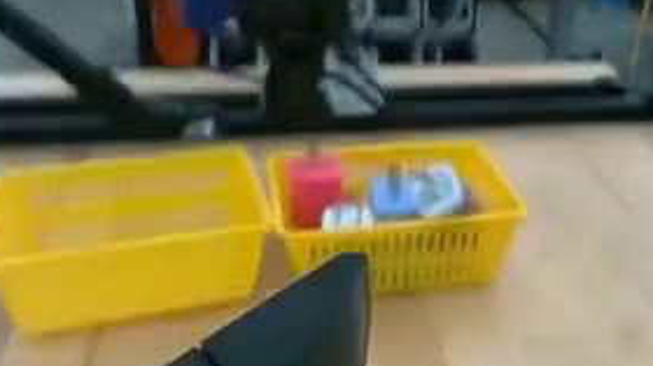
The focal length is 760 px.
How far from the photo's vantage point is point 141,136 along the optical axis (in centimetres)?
66.9

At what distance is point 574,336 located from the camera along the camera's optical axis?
16.87 inches

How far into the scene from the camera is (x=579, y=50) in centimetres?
321.2

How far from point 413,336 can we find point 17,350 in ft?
0.697

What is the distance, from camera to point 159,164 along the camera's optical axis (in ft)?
1.712

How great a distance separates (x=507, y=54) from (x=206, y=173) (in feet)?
9.238

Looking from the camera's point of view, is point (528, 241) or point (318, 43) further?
point (318, 43)

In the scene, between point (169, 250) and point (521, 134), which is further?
point (521, 134)

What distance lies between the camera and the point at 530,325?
17.38 inches

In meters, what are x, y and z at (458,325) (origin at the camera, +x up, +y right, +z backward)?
(-0.084, 0.079, -0.444)

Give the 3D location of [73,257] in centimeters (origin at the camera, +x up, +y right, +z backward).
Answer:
(-3.8, -12.7, -41.9)

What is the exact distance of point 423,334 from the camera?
0.437 m

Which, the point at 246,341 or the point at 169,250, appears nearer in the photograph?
the point at 246,341

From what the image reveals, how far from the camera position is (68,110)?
693mm

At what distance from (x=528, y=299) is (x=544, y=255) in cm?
5.7

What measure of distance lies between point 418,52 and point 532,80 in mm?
1508

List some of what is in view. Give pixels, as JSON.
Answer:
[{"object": "yellow tray", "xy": [127, 236]}]

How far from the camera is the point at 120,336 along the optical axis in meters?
0.446
